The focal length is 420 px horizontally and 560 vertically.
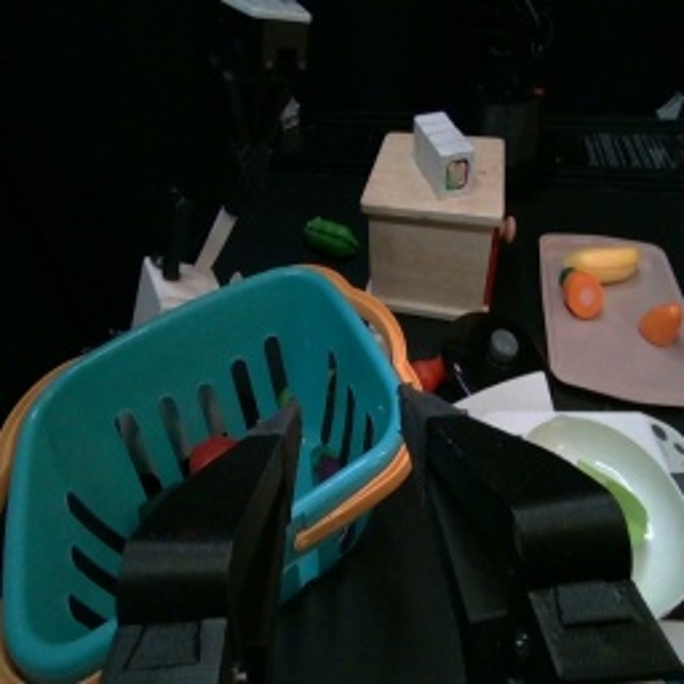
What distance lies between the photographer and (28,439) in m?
0.26

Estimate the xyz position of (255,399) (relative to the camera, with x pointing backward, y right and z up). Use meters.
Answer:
(-0.379, -0.080, -0.037)

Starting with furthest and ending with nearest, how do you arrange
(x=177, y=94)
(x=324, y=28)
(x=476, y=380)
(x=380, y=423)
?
1. (x=324, y=28)
2. (x=177, y=94)
3. (x=476, y=380)
4. (x=380, y=423)

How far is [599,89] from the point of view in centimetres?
73.1

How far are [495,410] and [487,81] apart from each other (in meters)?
0.43

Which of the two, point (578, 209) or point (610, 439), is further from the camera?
point (578, 209)

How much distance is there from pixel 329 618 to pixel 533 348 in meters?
0.28

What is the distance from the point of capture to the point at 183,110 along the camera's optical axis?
560 millimetres

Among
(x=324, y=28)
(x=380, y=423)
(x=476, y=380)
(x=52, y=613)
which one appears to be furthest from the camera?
(x=324, y=28)

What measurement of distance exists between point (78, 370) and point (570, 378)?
0.44 meters

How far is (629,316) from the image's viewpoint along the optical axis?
0.46m

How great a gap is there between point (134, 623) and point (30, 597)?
195 millimetres

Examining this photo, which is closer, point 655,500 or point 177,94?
point 655,500

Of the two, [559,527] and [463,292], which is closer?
[559,527]

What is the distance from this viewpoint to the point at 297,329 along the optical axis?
37.1 cm

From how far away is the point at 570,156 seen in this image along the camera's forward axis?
0.67m

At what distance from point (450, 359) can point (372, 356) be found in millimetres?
165

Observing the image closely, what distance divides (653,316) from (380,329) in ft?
1.04

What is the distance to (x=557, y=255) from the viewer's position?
0.53 meters

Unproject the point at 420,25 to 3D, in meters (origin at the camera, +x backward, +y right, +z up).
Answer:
(-0.737, 0.137, 0.426)

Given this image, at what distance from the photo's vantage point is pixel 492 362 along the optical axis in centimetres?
42.3

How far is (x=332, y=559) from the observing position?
325mm

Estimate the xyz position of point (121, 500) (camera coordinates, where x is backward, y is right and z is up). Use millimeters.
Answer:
(-320, -171, -90)
